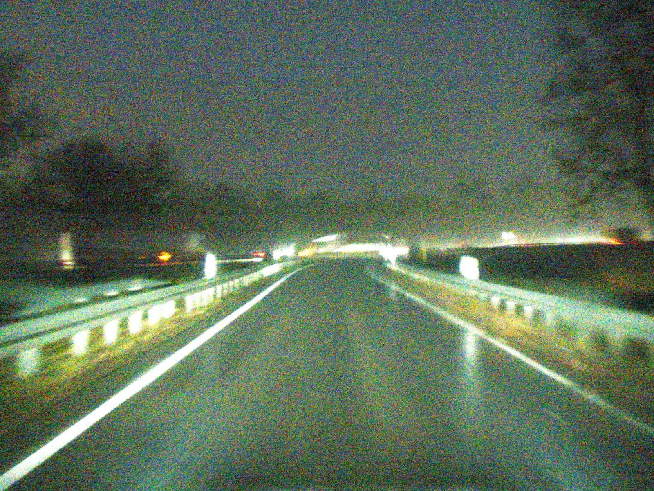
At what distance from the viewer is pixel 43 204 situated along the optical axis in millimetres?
27285

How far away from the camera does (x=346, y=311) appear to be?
55.3 feet

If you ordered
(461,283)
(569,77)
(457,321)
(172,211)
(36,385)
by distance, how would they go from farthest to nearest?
(172,211) → (461,283) → (457,321) → (569,77) → (36,385)

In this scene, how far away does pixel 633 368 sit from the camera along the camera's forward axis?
338 inches

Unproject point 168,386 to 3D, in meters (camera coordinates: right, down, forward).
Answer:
(-1.86, 1.57, 7.80)

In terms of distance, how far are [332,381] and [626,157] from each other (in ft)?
29.0

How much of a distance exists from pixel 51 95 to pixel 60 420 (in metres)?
14.6

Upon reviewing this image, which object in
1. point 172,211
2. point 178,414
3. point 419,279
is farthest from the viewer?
point 419,279

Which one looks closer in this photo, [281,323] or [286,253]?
[281,323]

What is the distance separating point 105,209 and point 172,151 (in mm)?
4607

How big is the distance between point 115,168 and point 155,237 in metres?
52.1

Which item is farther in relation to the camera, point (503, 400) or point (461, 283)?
point (461, 283)

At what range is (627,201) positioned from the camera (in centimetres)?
1413

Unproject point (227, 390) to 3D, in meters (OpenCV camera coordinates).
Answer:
(-1.11, 1.54, 7.40)

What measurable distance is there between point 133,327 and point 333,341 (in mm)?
4006

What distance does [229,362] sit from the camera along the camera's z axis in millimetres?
9194

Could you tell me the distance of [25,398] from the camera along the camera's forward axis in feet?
23.3

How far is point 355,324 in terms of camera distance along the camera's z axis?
548 inches

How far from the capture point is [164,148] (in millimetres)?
28221

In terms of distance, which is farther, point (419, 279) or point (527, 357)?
point (419, 279)

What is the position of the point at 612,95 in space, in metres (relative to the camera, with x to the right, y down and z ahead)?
(6.08, -3.05, 13.89)

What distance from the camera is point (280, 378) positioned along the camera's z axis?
806cm

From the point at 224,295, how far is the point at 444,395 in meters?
14.5
